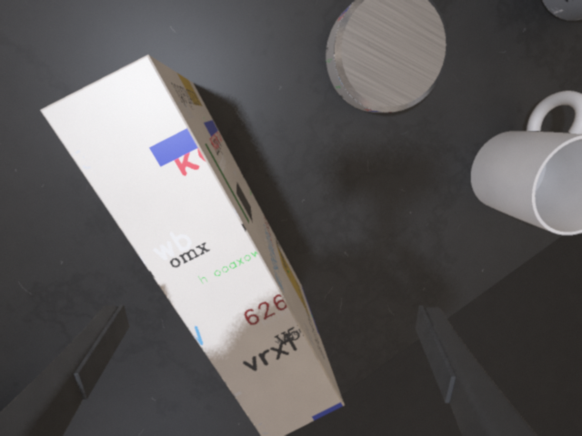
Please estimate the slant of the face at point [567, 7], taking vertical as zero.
approx. 0 deg
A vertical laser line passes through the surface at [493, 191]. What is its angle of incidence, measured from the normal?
approx. 89 deg
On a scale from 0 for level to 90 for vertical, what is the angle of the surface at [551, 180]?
approx. 88 deg
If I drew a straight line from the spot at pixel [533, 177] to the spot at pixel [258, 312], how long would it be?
approx. 21.7 cm
